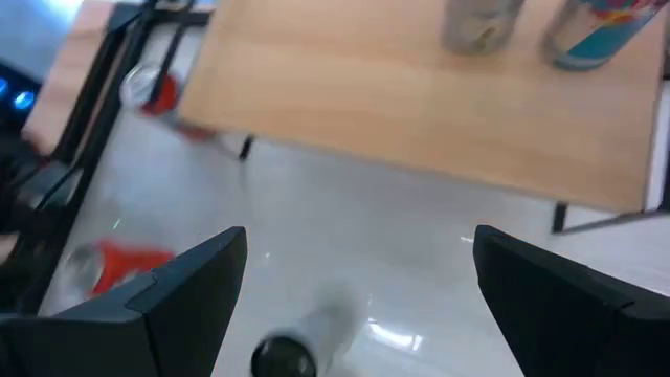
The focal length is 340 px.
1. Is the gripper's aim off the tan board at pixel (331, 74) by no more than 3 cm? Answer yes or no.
No
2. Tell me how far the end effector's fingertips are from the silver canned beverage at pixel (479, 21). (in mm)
Around 215 mm
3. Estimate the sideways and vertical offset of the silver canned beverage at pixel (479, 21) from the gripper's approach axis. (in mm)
Right: 93 mm; up: 83 mm
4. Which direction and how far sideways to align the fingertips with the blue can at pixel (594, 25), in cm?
Right: 15.3 cm
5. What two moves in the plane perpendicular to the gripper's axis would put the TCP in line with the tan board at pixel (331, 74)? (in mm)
Left: 15 mm; up: 43 mm
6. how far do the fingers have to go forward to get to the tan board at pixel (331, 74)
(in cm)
Around 24.4 cm
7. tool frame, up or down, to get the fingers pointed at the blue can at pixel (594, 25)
Up
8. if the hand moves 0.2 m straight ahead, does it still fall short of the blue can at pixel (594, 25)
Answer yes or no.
No
